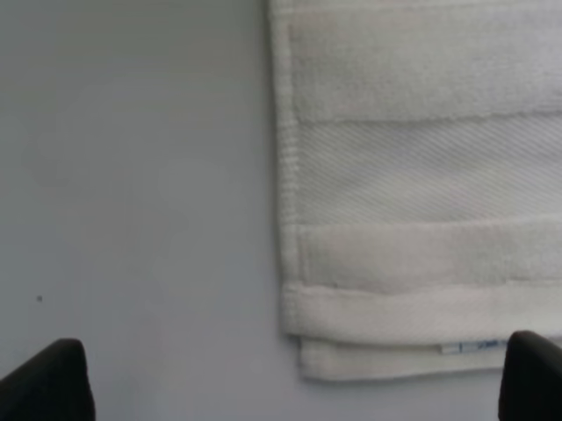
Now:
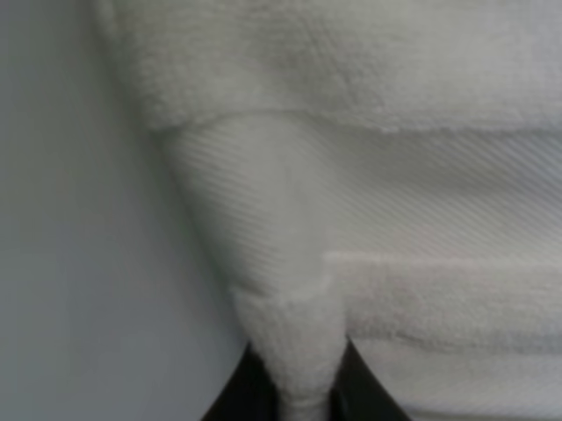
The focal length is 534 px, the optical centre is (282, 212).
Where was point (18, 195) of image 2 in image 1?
[108, 144]
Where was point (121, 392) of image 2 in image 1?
[179, 303]
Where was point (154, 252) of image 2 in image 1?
[209, 188]
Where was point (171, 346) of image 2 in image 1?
[219, 264]
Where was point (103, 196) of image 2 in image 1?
[172, 145]
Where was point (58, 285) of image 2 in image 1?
[134, 215]
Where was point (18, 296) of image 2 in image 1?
[103, 224]
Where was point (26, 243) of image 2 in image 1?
[112, 182]
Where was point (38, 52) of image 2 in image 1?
[130, 35]
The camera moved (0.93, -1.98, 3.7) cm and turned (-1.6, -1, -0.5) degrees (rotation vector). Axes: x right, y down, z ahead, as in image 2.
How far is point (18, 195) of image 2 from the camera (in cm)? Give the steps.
Match in image 1: (108, 144)
Lens distortion: small
Corrected for the turn = (108, 144) rotated by (1.6, 1, 0.5) degrees = (118, 128)
Parallax in x = 118 - 18 = 100 px
Pixels from centre = 118 - 282 = -164 px
Depth = (focal length * move right - pixels from centre * move ahead) / parallax = (534 * 0.93 - (-164) * 3.7) / 100 = (496.62 - (-606.8)) / 100 = 1103.42 / 100 = 11.0 cm
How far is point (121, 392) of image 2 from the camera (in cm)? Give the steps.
Match in image 1: (179, 303)
Lens distortion: small
Corrected for the turn = (179, 303) rotated by (1.6, 1, 0.5) degrees = (188, 287)
Parallax in y = 287 - 392 = -105 px
Pixels from centre = 287 - 212 = 75 px
Depth = (focal length * move down - pixels from centre * move ahead) / parallax = (534 * (-1.98) - 75 * 3.7) / (-105) = (-1057.32 - 277.5) / (-105) = -1334.82 / (-105) = 12.7 cm
